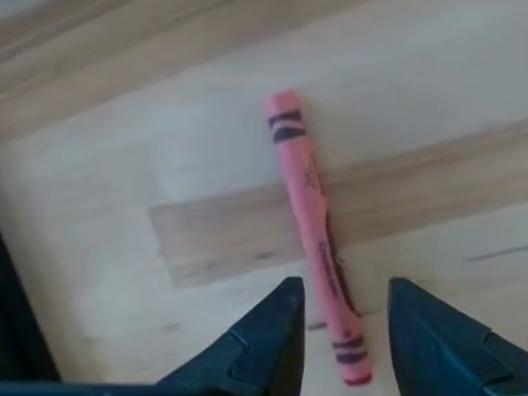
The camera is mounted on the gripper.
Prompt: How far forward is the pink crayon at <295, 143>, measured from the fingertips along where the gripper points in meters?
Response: I'd say 0.016 meters.

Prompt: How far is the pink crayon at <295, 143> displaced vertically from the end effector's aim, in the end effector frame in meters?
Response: Around 0.036 meters up, I think.

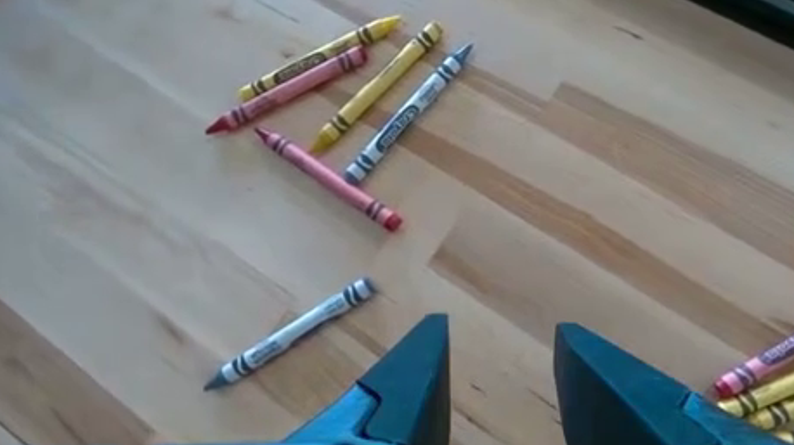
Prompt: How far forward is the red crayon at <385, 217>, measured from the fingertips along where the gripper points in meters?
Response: I'd say 0.158 meters.

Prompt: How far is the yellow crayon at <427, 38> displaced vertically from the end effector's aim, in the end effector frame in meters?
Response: Around 0.054 meters up, I think.

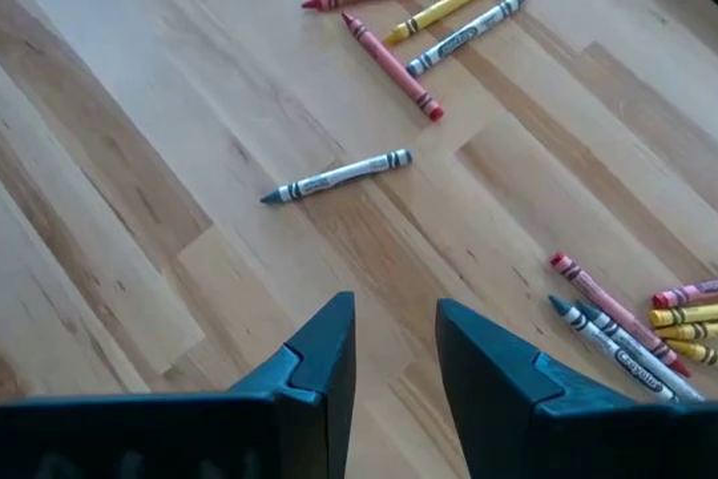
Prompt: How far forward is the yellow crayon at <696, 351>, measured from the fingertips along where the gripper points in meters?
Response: I'd say 0.095 meters.

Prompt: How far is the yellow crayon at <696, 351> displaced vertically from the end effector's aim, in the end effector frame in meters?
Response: Around 0.079 meters down, I think.

